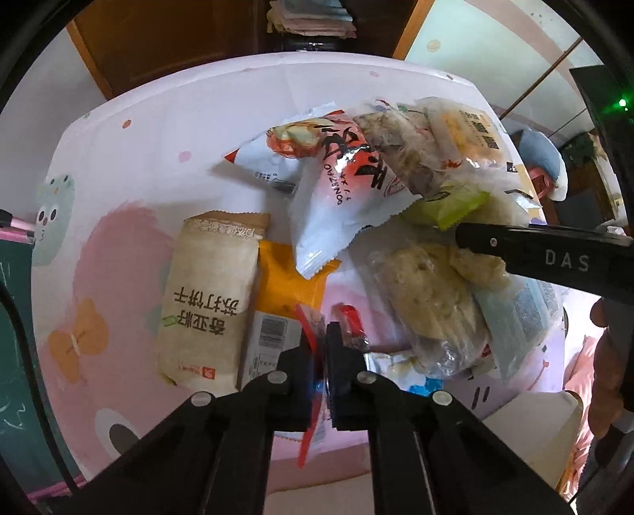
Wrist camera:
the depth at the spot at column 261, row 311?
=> 14.2 cm
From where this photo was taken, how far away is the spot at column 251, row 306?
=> 15.0 cm
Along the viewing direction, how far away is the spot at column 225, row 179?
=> 17.3 cm
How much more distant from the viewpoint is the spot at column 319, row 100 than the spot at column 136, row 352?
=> 5.7 cm
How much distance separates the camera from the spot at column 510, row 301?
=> 14.4 cm
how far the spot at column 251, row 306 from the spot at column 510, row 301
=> 19.3 cm
